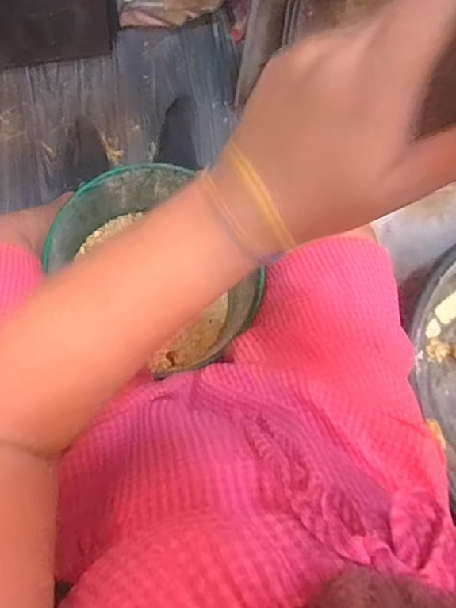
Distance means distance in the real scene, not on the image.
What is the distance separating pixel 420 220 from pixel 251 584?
3.152ft

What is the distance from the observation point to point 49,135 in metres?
0.978

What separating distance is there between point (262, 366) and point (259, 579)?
1.096 feet

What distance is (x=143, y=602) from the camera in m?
0.224

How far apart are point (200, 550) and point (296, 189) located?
0.553ft

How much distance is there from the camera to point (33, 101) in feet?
3.183

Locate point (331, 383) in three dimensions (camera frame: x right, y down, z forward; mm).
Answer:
(95, 70, 547)

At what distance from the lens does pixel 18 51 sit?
3.048 feet

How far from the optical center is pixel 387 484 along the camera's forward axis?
20.29 inches

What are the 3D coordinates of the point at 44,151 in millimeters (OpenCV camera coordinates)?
(-385, -323, 970)

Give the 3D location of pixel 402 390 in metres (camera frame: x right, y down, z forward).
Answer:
(0.171, 0.078, 0.582)

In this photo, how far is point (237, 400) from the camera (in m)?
0.520

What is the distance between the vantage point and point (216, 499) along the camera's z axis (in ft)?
1.185

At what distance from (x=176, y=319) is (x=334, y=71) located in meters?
0.133

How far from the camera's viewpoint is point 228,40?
1.099 metres

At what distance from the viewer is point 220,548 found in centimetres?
25.9

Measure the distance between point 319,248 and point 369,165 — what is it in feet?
1.565

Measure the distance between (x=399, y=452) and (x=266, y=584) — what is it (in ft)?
1.047
